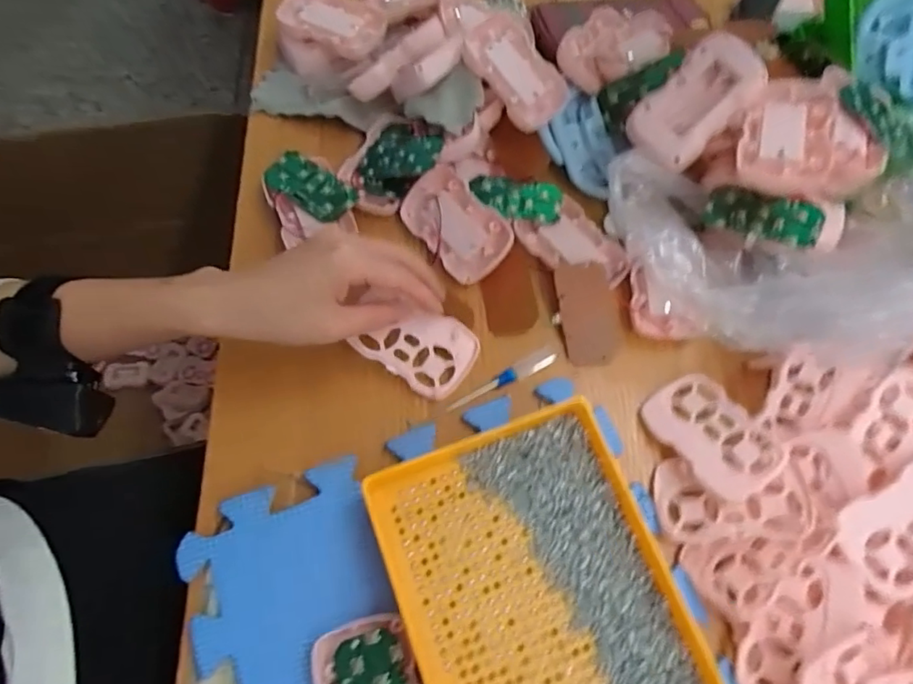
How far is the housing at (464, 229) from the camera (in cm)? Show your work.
Opposite edges: (426, 172), (504, 257)
True size across the view: about 8.7 cm
Size in pixels = sqrt((504 - 426)^2 + (257 - 172)^2) = 115 px
Focal length: about 570 px
Depth = focal length * true size / size in pixels = 570 * 8.7 / 115 = 43.1 cm
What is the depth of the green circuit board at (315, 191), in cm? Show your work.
Opposite edges: (271, 164), (350, 209)
True size across the view: about 7.1 cm
Size in pixels = sqrt((350 - 271)^2 + (209 - 164)^2) = 91 px
Depth = focal length * true size / size in pixels = 570 * 7.1 / 91 = 44.5 cm
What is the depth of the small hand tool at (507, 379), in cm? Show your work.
Opposite edges: (446, 410), (557, 351)
True size across the view: about 8.9 cm
Size in pixels = sqrt((557 - 446)^2 + (410 - 351)^2) = 126 px
Depth = focal length * true size / size in pixels = 570 * 8.9 / 126 = 40.3 cm
